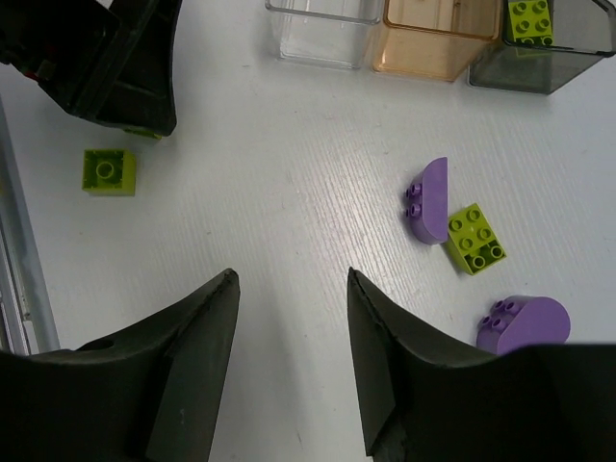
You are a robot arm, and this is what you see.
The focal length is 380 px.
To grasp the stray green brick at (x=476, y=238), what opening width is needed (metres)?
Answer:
0.036 metres
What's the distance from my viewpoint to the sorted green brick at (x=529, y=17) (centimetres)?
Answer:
Its depth is about 30.5 centimetres.
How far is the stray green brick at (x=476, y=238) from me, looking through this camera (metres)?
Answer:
0.286 metres from the camera.
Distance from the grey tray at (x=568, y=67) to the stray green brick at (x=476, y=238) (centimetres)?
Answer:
My estimate is 14.3 centimetres.
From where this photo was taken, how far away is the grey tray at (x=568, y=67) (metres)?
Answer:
0.277 metres, roughly.
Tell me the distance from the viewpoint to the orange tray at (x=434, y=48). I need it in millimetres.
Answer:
Maybe 274 millimetres.
